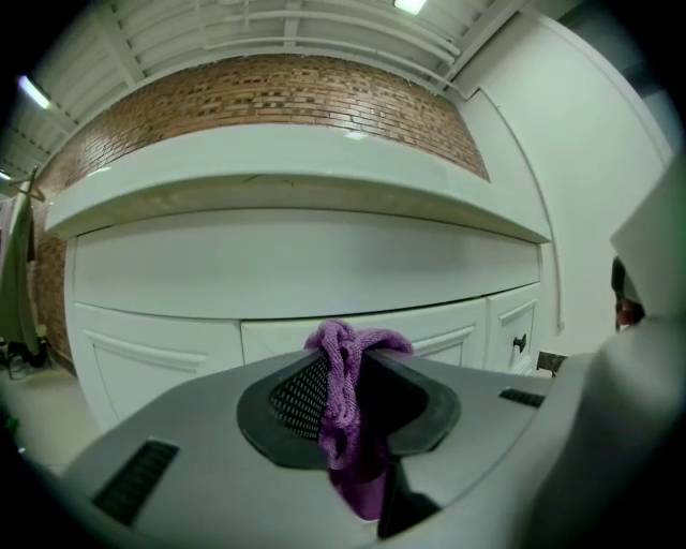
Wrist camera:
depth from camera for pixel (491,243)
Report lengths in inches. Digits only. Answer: 7.6
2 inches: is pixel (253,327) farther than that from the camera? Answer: yes
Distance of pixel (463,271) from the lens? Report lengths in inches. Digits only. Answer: 6.8
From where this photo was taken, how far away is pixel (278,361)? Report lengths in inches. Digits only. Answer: 2.8
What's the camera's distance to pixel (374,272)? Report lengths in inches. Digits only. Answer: 5.6
